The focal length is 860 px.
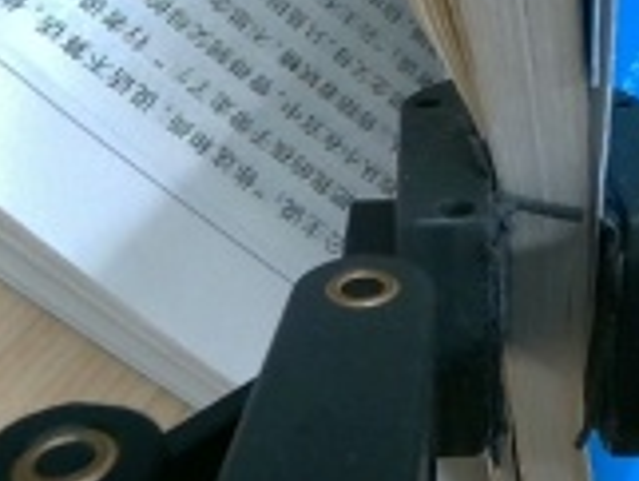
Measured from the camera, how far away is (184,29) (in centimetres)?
12.0

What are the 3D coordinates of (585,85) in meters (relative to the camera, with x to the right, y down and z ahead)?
(0.025, -0.014, 0.077)

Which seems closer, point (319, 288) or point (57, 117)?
point (319, 288)

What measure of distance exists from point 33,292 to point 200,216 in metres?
0.033

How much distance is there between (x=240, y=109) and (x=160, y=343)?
3.3 cm

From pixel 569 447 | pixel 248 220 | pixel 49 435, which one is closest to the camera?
pixel 49 435

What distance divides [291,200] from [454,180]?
3.9 cm

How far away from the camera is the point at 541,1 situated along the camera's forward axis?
0.073 metres

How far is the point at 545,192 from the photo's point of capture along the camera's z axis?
84mm

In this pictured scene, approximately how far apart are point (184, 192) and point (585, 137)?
5.5 centimetres

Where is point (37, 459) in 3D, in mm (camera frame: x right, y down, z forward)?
(-19, 15, 64)

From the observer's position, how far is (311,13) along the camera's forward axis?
0.420 feet

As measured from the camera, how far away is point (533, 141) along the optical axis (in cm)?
8.1

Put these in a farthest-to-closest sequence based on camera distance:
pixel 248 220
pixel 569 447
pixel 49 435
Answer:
pixel 248 220, pixel 569 447, pixel 49 435

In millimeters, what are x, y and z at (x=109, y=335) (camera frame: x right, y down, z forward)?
(-29, 13, 131)

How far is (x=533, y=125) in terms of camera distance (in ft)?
0.264

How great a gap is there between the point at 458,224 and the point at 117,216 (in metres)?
0.048

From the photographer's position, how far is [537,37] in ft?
0.247

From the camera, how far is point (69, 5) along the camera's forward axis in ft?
0.374

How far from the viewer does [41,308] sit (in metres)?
0.135

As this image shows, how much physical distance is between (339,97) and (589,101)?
5.5cm

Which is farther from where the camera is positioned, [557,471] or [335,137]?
[335,137]

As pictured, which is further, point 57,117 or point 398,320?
point 57,117
